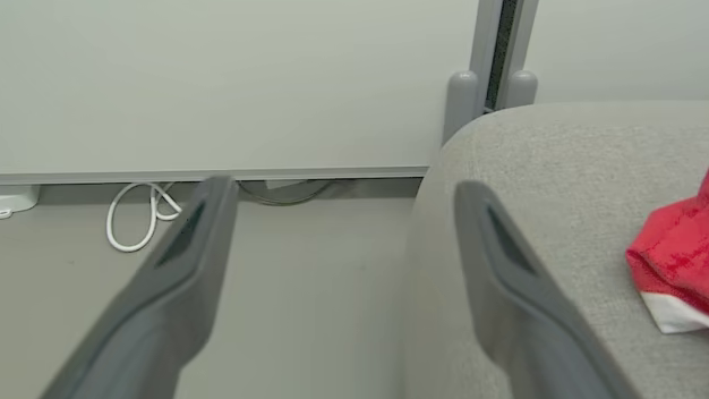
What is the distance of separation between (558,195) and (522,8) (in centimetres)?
39.6

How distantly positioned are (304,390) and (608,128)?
0.436 metres

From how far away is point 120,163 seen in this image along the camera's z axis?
814mm

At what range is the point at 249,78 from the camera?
730mm

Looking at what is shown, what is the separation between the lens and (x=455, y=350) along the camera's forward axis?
1.119ft

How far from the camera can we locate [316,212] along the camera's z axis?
2.868ft

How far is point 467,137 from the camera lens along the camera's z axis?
0.473m

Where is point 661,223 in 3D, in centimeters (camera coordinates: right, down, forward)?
(16.7, 1.3, 30.3)

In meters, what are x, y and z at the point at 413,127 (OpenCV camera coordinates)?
(0.083, -0.104, 0.792)

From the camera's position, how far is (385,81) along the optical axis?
2.428 ft

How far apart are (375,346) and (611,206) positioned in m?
0.407

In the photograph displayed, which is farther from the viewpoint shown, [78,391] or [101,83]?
[101,83]

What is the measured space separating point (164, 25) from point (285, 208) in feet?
1.098

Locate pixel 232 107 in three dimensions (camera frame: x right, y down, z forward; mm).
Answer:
(-170, -128, 758)

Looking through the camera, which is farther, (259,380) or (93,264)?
(93,264)

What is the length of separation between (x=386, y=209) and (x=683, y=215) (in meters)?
0.595

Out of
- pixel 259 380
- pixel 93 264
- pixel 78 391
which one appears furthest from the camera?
pixel 93 264

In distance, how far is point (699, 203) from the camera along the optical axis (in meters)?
0.297

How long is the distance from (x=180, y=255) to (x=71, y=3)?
69.4 cm

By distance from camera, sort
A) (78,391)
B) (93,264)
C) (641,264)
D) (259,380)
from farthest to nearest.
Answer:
(93,264)
(259,380)
(641,264)
(78,391)

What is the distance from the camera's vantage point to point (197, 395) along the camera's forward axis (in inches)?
25.28

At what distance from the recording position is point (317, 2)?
665 millimetres

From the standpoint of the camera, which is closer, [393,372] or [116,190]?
[393,372]
